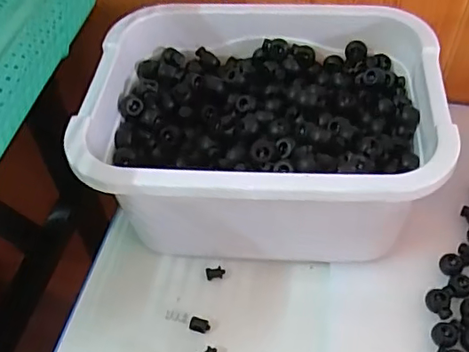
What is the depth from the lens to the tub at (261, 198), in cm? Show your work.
Edges: (64, 133), (460, 133)
Actual size across the line of sight ≈ 31.5 cm
Apparent size = 460 − 64 = 396 px
Focal length ≈ 540 px
Distance = focal length × actual size / apparent size = 540 × 31.5 / 396 = 43.0 cm
